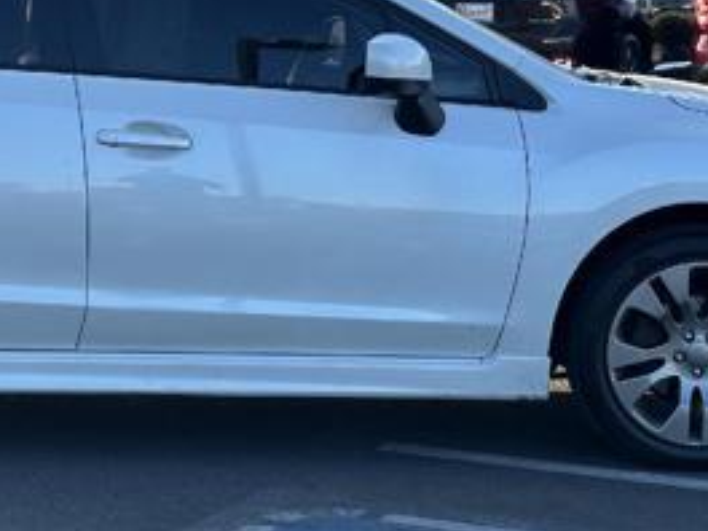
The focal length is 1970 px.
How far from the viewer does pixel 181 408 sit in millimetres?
6769

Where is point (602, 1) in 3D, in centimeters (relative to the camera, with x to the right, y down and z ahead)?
(184, -197, 1476)

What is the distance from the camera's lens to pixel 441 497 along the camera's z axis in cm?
577

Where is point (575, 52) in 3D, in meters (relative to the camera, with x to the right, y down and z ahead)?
(1.63, -1.57, 14.60)

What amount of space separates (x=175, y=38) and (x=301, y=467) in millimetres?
1362

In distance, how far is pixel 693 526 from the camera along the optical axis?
5.59 meters

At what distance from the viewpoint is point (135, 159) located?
5791 mm

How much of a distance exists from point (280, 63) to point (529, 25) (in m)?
8.73

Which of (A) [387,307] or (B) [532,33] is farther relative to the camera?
(B) [532,33]

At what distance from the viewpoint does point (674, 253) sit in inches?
236

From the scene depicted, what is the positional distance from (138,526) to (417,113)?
1467 mm

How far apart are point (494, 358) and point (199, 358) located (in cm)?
89

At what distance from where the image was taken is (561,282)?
597 cm

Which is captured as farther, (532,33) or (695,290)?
(532,33)

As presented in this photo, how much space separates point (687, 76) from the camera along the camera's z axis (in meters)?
16.2

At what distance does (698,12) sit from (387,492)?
27.7ft

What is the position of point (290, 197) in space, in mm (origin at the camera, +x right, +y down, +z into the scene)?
(-186, -202, 5817)

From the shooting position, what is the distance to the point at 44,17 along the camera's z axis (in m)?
5.92

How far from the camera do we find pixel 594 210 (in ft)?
19.4

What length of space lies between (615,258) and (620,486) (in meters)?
0.68
